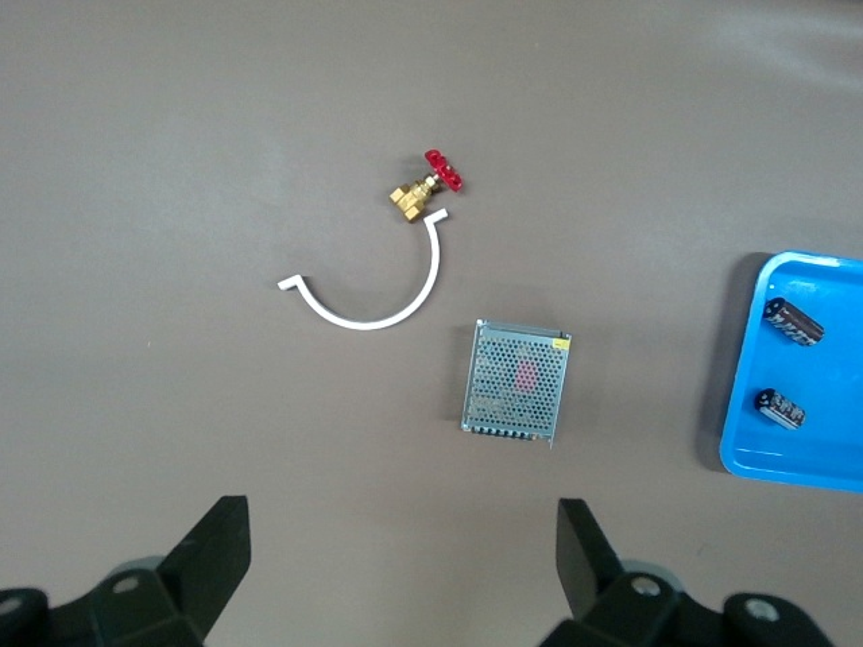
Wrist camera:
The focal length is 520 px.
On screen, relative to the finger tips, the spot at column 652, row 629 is lower.
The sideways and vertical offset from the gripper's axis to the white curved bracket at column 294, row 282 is 14.2 cm to the left and 7.7 cm up.
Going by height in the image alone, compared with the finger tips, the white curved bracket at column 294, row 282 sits higher.
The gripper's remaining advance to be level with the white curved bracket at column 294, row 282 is 40.7 cm.
